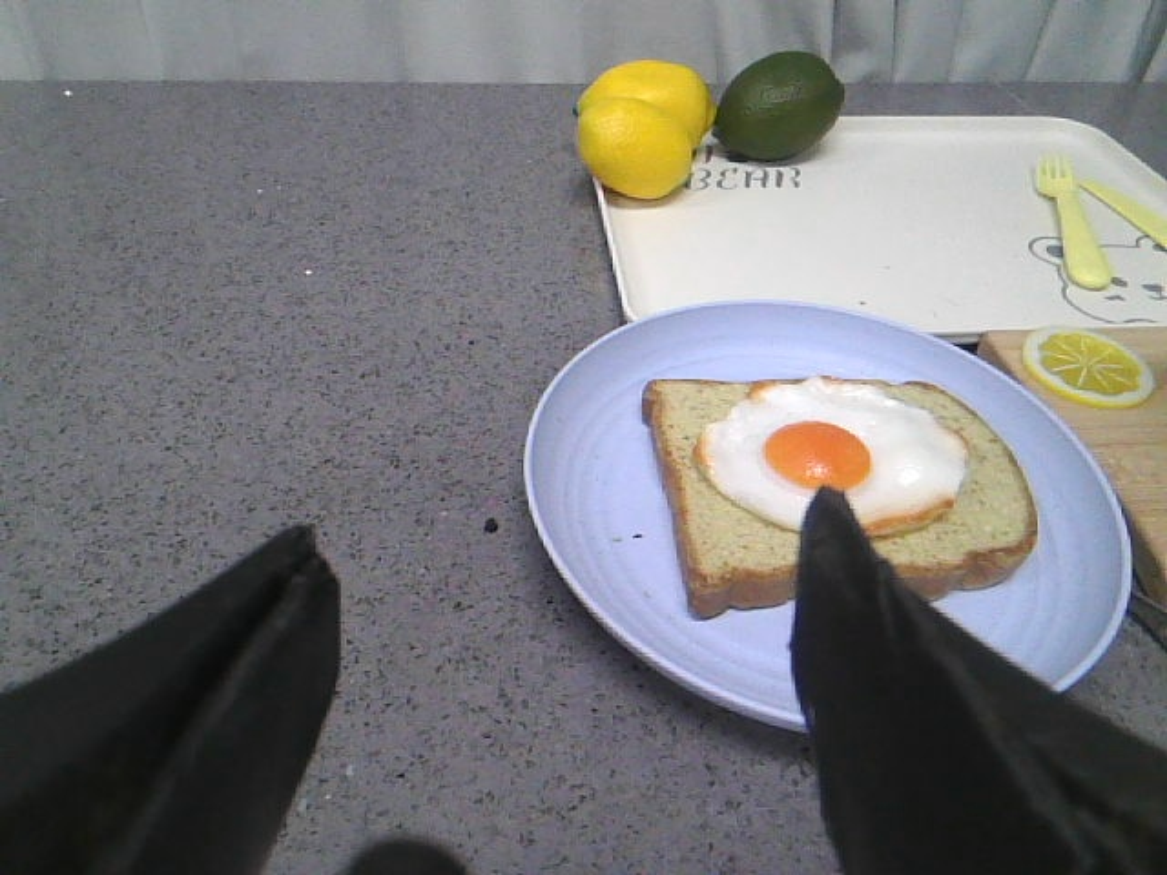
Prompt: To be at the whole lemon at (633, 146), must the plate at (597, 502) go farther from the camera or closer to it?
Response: Farther

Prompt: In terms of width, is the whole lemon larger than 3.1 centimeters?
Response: Yes

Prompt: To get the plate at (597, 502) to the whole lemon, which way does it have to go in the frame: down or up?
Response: Up

